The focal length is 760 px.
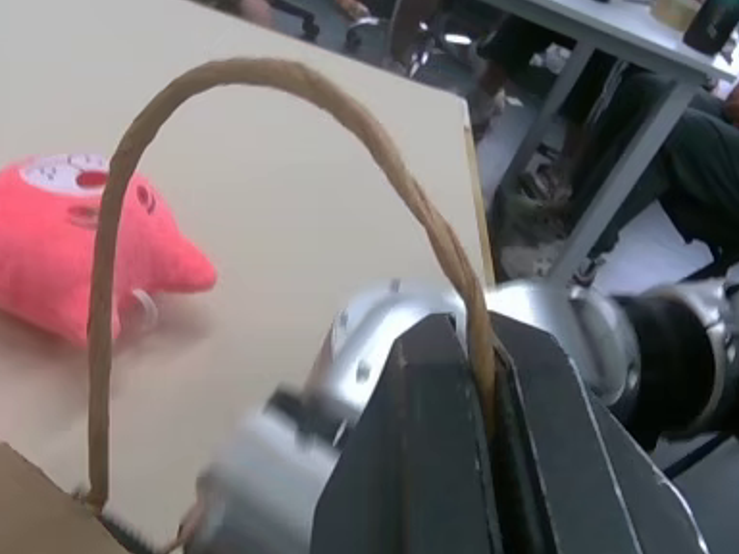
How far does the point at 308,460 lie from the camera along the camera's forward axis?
0.163 metres

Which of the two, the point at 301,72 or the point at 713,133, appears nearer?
the point at 301,72

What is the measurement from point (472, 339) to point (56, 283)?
0.891 feet

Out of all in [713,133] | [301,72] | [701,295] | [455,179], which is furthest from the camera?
[713,133]

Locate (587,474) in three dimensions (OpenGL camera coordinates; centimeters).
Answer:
(1.9, -1.7, -6.5)

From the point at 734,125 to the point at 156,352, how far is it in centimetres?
113.2

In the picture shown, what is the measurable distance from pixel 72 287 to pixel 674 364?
0.821ft

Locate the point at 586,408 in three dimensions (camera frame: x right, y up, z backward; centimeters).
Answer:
(2.1, -1.3, -7.3)

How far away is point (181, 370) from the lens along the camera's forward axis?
352 millimetres

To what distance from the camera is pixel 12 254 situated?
31.2 cm

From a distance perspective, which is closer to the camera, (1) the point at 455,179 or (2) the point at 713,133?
(1) the point at 455,179

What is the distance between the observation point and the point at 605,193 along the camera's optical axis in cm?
120.5

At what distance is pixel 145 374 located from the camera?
0.343 meters

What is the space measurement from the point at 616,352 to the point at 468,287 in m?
0.232

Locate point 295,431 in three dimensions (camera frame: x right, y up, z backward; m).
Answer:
(-0.017, -0.035, -0.170)

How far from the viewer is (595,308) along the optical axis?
308 millimetres

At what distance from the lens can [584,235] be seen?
126.0 centimetres

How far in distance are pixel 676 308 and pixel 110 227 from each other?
25.7 cm

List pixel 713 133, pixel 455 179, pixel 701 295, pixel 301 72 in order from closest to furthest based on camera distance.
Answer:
pixel 301 72
pixel 701 295
pixel 455 179
pixel 713 133

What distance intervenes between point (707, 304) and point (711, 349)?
0.022 meters

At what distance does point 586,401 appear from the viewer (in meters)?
0.074

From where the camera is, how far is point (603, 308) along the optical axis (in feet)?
1.013
